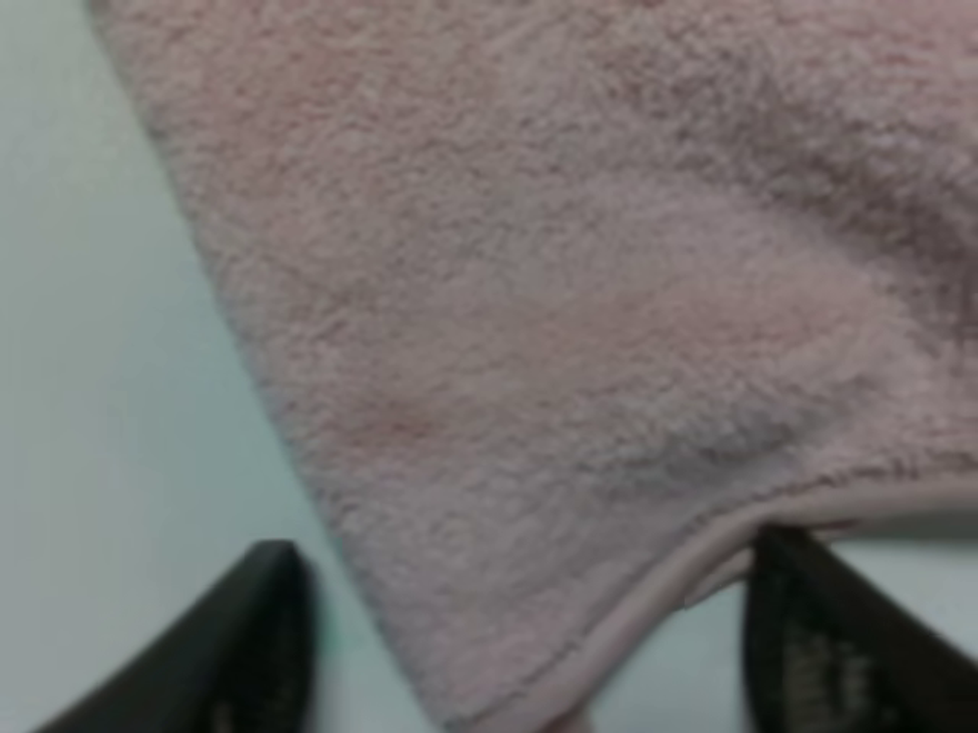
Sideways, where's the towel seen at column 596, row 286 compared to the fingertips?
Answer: right 0.8cm
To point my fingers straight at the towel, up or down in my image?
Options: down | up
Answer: up
